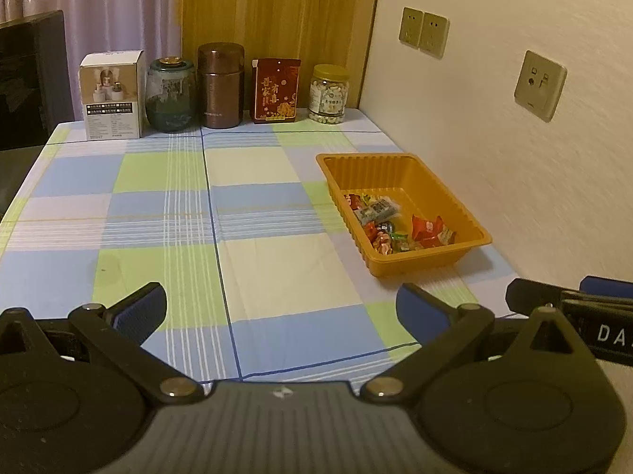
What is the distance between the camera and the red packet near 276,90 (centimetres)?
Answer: That's 82.5 centimetres.
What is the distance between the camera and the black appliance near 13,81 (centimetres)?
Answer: That's 74.0 centimetres.
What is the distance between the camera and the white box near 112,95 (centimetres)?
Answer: That's 68.8 centimetres.
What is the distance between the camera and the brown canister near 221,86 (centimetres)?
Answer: That's 78.0 centimetres.
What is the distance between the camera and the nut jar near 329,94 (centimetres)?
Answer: That's 85.9 centimetres.
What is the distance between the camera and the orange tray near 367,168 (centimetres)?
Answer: That's 65.0 centimetres.
